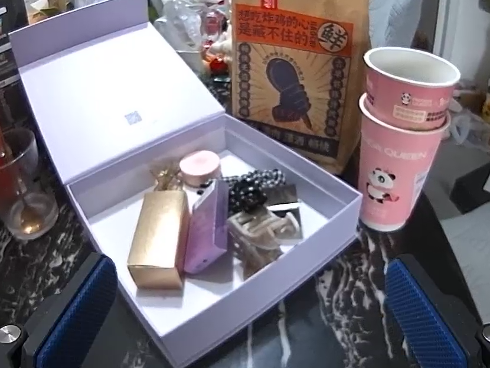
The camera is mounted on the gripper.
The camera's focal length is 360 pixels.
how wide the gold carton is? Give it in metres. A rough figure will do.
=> 0.05 metres
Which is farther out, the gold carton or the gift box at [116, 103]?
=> the gift box
